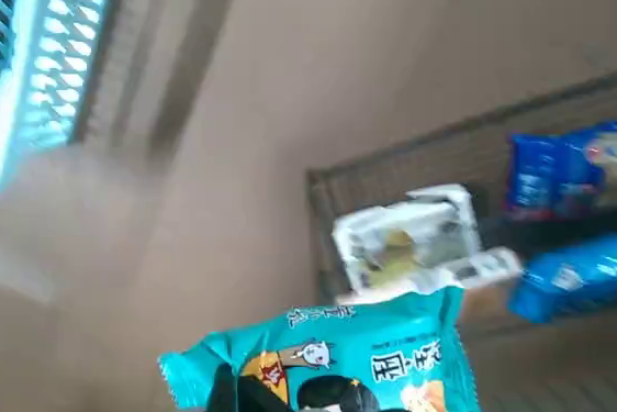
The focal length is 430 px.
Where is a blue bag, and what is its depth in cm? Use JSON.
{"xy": [570, 279], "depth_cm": 34.1}
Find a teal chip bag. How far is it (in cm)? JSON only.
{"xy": [360, 360], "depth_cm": 15.1}
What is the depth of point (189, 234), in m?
0.592
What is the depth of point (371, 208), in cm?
54.0
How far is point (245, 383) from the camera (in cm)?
13.3
